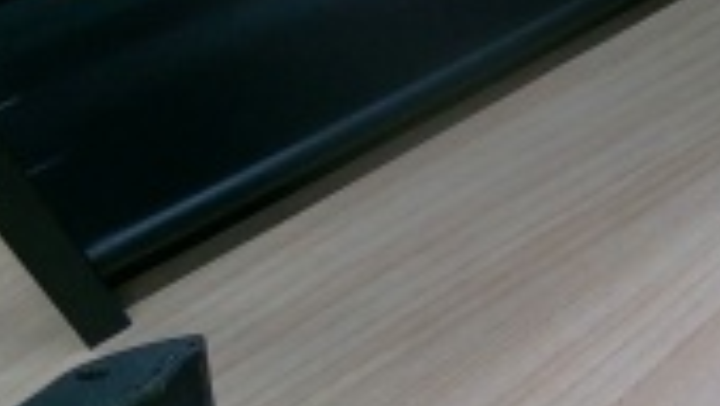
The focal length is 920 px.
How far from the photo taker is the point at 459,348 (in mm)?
248

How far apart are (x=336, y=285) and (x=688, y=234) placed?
0.349ft

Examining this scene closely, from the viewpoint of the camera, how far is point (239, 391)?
0.859 ft

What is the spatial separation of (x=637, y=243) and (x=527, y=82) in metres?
0.105

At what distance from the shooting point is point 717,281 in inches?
9.38

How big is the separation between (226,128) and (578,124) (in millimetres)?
123

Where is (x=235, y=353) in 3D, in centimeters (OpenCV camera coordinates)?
(-3.5, 4.4, 27.5)

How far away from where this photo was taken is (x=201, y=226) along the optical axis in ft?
1.044

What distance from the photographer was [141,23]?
44.0 cm

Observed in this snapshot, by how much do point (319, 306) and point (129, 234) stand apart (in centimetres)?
6.8

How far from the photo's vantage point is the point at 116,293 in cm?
31.5

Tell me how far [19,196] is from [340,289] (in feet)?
0.289

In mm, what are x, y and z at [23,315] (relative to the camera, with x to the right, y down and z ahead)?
(-104, 37, 321)

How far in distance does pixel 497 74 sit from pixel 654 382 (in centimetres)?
15.9

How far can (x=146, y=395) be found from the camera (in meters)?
0.085

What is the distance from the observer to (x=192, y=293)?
0.305 m

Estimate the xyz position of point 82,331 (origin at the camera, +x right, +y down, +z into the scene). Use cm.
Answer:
(-7.9, 3.9, 29.2)

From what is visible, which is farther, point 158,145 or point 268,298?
point 158,145

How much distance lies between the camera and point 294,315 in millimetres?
281
